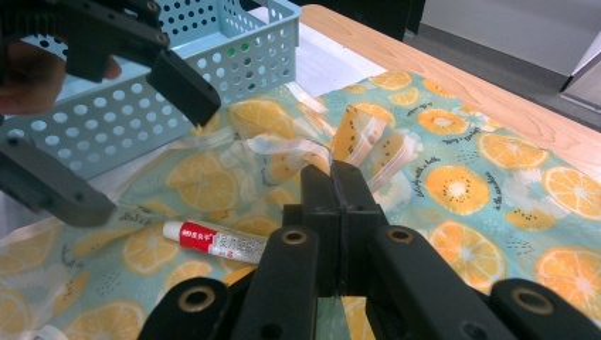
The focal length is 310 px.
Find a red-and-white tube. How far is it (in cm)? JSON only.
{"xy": [213, 241], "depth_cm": 21.0}
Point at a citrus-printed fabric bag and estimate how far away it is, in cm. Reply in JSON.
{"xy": [454, 163], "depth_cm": 26.2}
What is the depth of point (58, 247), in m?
0.240
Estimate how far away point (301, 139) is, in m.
0.164
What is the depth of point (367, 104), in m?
0.322
